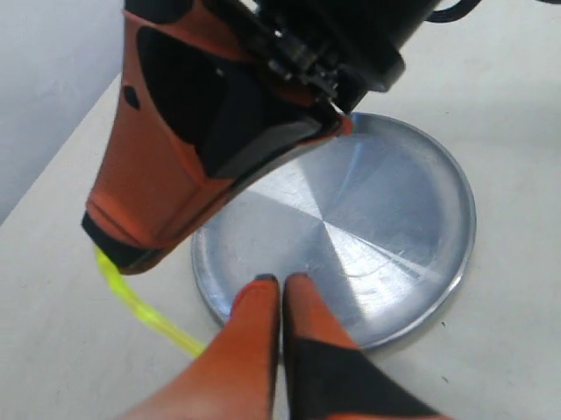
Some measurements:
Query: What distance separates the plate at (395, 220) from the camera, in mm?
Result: 400 millimeters
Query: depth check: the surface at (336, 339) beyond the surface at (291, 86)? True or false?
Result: False
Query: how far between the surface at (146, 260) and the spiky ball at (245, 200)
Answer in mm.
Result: Spiky ball not visible
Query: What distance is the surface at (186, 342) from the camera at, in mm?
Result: 388 millimeters
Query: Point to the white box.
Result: Not in the image
